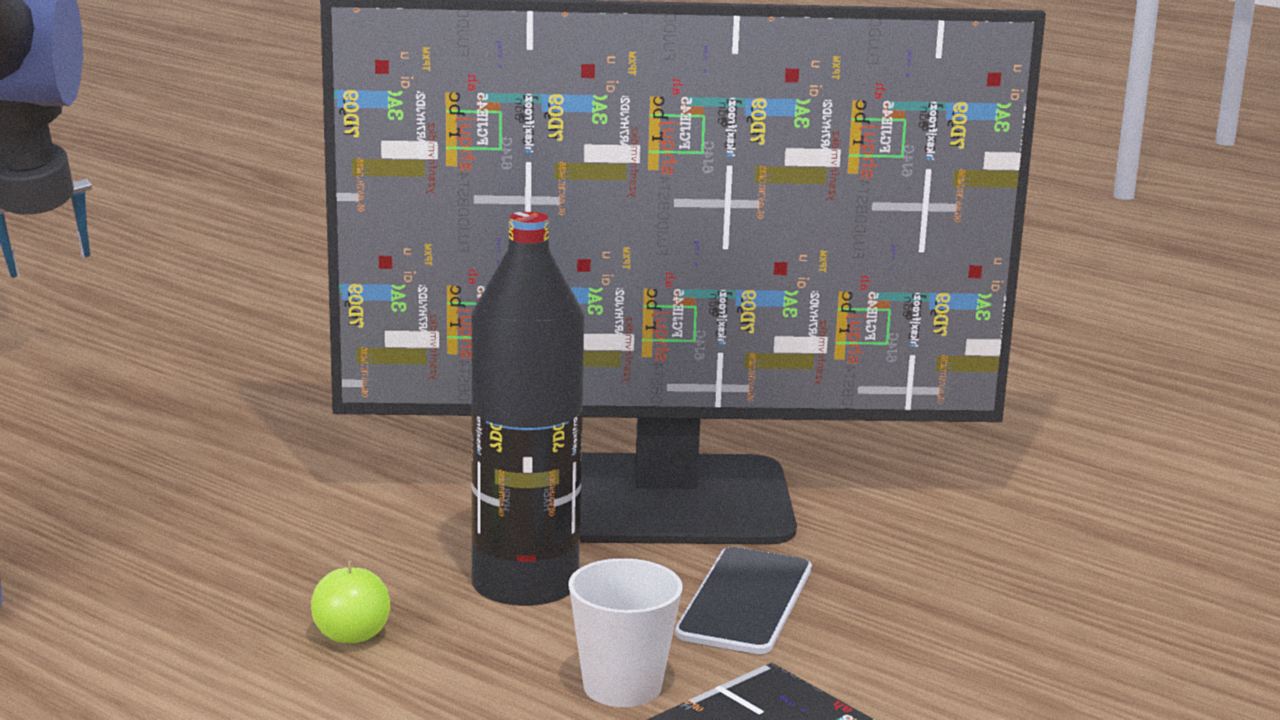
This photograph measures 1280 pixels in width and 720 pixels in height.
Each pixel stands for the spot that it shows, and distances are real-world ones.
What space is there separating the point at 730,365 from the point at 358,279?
1.077 ft

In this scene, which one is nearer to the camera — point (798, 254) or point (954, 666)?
point (954, 666)

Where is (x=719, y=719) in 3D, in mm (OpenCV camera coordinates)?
(55, 248, 1353)

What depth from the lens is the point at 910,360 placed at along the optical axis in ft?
5.608

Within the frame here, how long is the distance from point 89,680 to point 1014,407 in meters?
0.972

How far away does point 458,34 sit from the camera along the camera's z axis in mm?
1589

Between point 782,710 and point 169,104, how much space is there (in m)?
1.951

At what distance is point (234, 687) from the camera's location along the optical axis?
1.439 m

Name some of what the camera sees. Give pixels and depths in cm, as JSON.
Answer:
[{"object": "phone", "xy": [744, 600], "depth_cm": 156.9}, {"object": "bottle", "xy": [526, 424], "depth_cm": 150.9}]

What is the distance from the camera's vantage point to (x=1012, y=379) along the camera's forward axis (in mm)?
2055

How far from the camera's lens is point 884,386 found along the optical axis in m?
1.717

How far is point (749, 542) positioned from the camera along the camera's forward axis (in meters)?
1.678

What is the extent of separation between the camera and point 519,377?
1.495 meters

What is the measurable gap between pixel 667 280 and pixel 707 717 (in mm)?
448

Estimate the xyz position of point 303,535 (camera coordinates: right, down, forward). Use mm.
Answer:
(-287, 150, 1671)

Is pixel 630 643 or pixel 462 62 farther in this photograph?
pixel 462 62

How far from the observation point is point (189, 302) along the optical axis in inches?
86.53

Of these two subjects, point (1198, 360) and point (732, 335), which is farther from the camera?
point (1198, 360)
